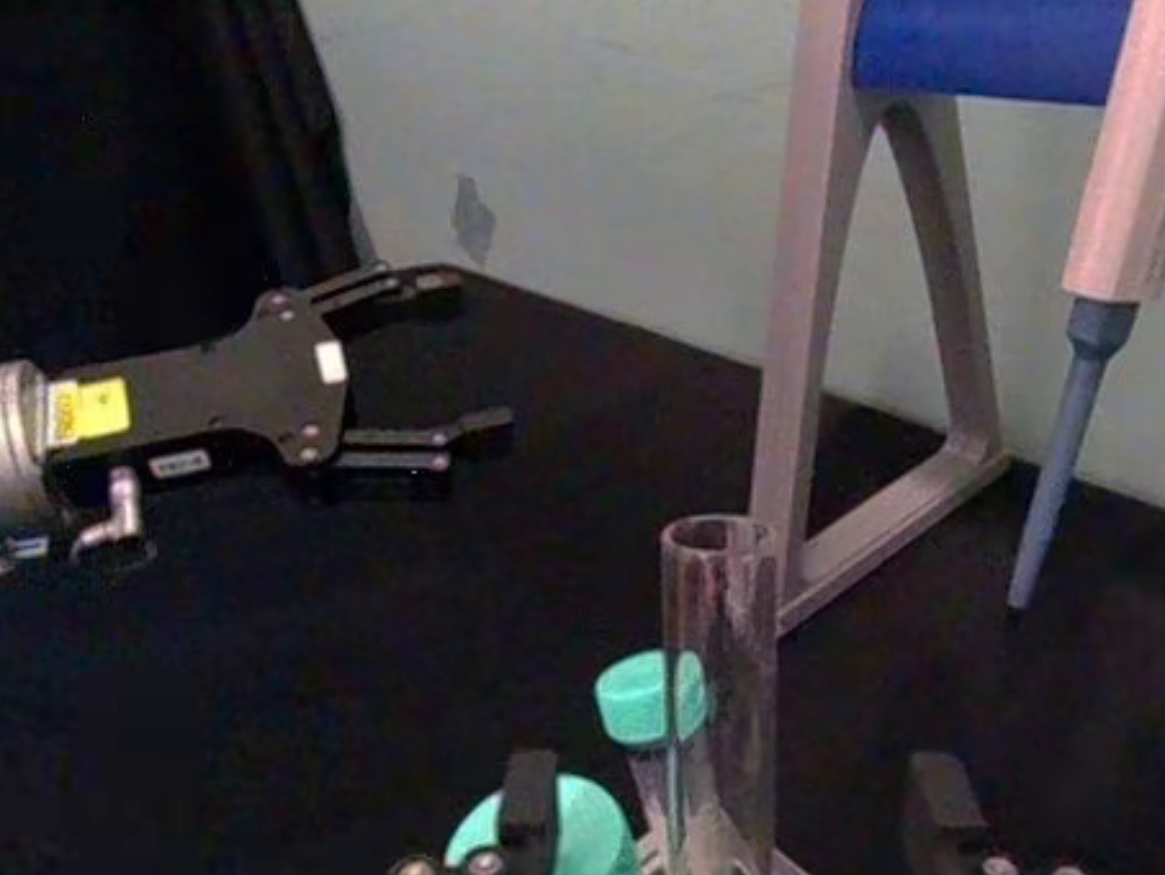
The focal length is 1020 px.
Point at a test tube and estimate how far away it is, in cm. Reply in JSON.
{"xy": [721, 567], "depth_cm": 13.5}
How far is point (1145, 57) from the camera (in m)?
0.235
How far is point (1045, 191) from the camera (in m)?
0.437
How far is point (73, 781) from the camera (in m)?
0.381
